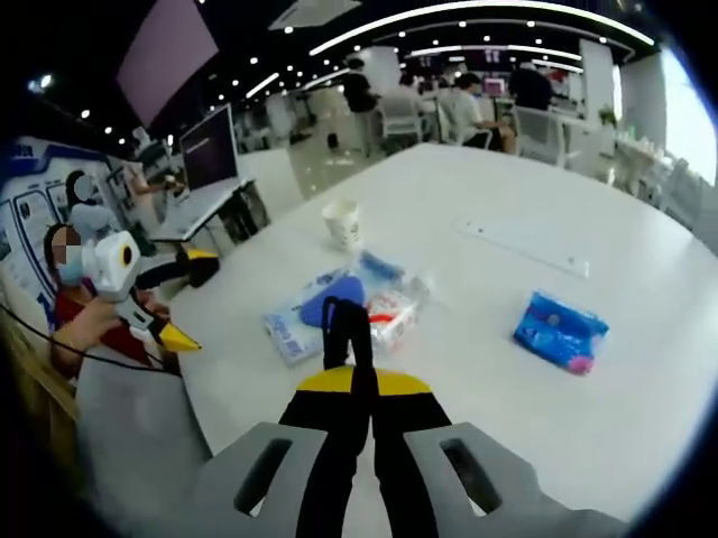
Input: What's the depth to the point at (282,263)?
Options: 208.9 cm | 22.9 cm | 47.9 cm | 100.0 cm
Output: 47.9 cm
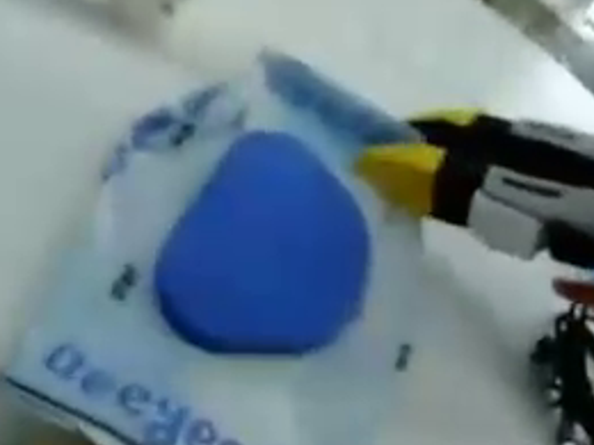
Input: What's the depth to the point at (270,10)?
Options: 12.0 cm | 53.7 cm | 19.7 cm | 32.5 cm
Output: 32.5 cm
